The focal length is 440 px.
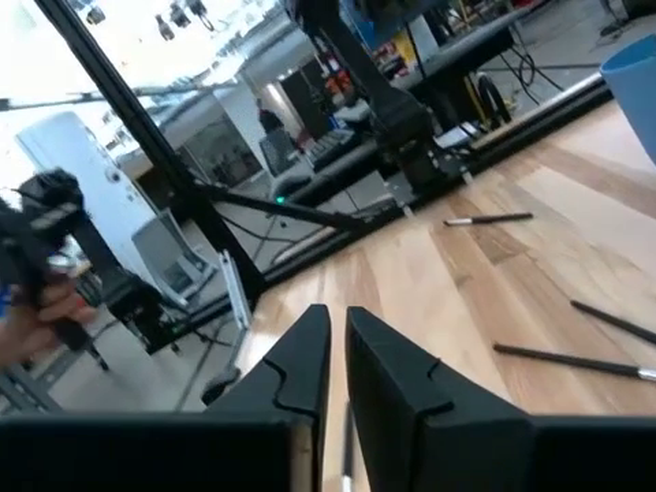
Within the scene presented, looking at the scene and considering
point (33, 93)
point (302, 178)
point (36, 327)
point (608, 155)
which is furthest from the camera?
point (33, 93)

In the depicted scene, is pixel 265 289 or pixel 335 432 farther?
pixel 265 289

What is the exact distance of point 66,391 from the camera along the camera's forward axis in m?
4.112

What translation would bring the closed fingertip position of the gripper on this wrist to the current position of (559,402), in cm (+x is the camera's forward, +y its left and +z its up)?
(18.9, -14.8, -8.3)

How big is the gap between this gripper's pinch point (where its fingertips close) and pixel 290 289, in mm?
674

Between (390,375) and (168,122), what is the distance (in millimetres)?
5411

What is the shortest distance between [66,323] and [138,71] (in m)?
5.106

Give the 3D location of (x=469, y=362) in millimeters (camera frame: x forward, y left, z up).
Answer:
(375, -116, -96)

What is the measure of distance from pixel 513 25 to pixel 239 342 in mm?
984

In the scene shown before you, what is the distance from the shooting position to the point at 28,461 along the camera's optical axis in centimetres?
3.5

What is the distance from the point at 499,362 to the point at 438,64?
0.952m

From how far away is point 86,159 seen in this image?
11.352ft

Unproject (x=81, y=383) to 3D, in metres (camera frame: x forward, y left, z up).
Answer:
(4.075, 2.366, -1.318)

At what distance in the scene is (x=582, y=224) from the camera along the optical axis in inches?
18.02

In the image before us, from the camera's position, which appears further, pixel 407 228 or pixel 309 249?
pixel 309 249

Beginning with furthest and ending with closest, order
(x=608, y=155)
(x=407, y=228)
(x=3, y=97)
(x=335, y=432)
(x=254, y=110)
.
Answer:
(x=254, y=110) > (x=3, y=97) > (x=407, y=228) > (x=608, y=155) > (x=335, y=432)

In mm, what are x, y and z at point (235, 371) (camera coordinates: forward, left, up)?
(597, 126, -170)

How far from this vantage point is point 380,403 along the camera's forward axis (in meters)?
0.077

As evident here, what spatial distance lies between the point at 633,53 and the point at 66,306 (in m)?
0.633

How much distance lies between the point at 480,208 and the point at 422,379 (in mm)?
590

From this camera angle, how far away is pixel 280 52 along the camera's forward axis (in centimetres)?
515.2

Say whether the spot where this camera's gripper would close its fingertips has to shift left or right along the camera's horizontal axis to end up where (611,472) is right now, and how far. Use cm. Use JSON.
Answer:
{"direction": "right", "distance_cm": 2.1}

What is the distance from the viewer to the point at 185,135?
5016mm

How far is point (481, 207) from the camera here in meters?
0.625

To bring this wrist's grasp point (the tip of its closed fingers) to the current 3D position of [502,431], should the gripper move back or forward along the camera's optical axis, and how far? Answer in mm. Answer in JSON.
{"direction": "back", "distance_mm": 68}

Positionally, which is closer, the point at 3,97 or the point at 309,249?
the point at 309,249

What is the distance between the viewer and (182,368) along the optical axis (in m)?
3.167
